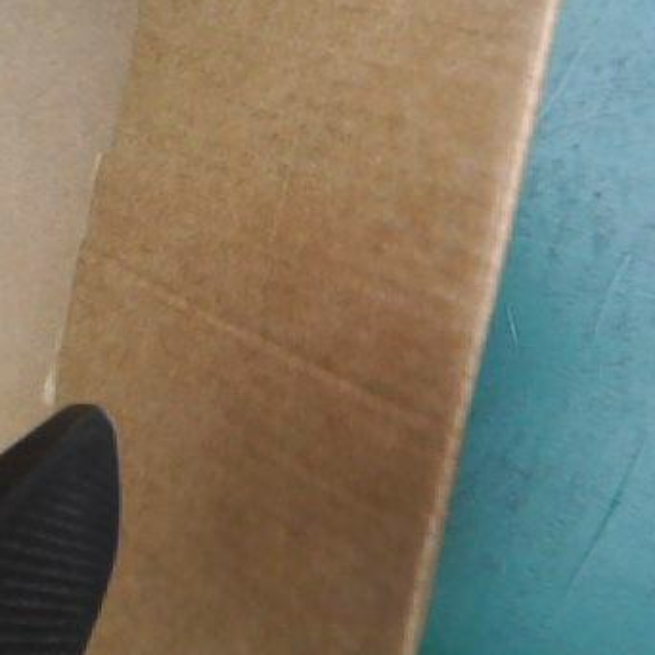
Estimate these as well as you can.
the brown cardboard box seen at (292, 225) lateral side - Left.
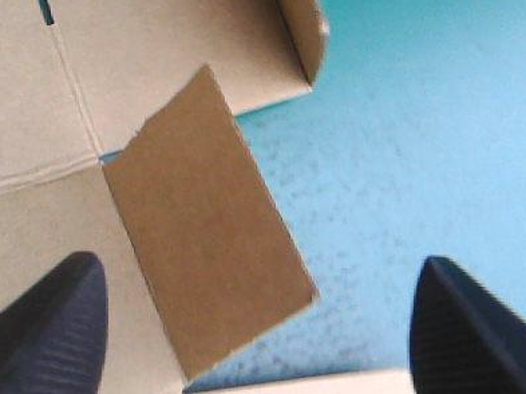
the teal-green desk cover seen at (490, 118) lateral side - Right.
